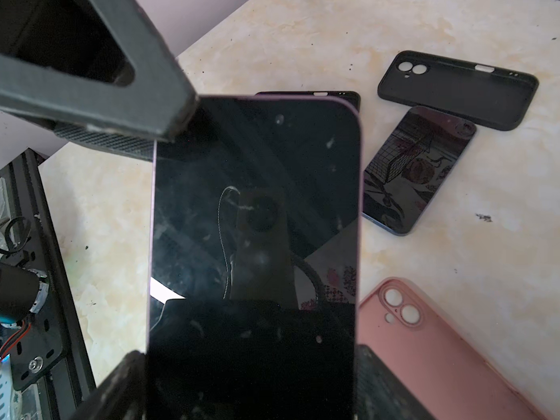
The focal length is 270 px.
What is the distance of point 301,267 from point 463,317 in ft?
0.747

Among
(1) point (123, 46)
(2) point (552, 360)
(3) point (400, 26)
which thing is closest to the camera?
(1) point (123, 46)

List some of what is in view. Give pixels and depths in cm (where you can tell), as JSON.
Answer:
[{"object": "black phone case", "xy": [458, 89], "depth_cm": 34.4}, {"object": "black glass screen", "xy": [254, 229]}]

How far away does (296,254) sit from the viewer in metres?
0.088

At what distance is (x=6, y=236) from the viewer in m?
0.345

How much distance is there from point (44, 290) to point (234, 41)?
475 millimetres

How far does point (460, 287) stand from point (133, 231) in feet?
1.221

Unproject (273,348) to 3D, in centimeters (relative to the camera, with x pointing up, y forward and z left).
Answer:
(-4.1, 8.6, 0.3)

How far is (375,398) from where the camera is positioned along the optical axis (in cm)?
8.1

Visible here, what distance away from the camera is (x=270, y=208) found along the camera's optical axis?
8.9cm

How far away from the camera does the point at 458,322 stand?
248 mm

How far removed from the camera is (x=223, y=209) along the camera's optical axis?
0.289ft

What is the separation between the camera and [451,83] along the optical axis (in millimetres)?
350

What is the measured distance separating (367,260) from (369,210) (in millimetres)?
50

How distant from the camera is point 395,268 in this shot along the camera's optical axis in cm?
27.4

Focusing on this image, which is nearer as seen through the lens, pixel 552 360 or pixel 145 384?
pixel 145 384

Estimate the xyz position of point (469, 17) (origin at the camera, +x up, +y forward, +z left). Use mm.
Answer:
(243, 396, -252)

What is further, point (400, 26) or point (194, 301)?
point (400, 26)
